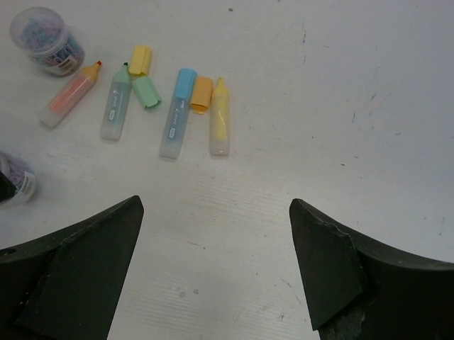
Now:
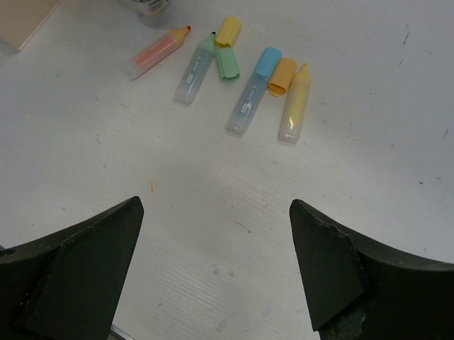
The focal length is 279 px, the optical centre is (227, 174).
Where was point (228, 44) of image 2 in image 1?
[142, 73]
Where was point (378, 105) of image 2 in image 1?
[293, 103]
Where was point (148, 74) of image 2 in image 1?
[68, 117]
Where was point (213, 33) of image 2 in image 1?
[126, 64]
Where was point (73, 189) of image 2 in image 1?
hidden
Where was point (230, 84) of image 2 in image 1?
[153, 112]
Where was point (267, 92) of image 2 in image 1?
[191, 112]
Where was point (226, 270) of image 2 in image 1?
[191, 290]
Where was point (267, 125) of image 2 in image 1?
[197, 143]
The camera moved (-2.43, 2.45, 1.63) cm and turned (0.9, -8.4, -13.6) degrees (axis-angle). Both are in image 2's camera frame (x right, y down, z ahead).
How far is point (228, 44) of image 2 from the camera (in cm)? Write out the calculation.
Match in image 1: (142, 73)
Lens distortion: small
With the camera's turn undone = (142, 73) rotated by (-0.9, 8.4, 13.6) degrees = (210, 69)
Parallax in y = 69 - 44 = 25 px
Pixels from centre = 69 - 174 = -105 px
Depth = (focal length · move down - pixels from centre · move ahead) / parallax = (279 · 2.45 - (-105) · 1.63) / 25 = (683.55 - (-171.15)) / 25 = 854.7 / 25 = 34.2 cm
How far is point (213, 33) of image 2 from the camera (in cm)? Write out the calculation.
Match in image 1: (126, 64)
Lens distortion: small
With the camera's turn undone = (126, 64) rotated by (-0.9, 8.4, 13.6) degrees = (197, 58)
Parallax in y = 58 - 33 = 25 px
Pixels from centre = 58 - 174 = -116 px
Depth = (focal length · move down - pixels from centre · move ahead) / parallax = (279 · 2.45 - (-116) · 1.63) / 25 = (683.55 - (-189.08)) / 25 = 872.63 / 25 = 34.9 cm
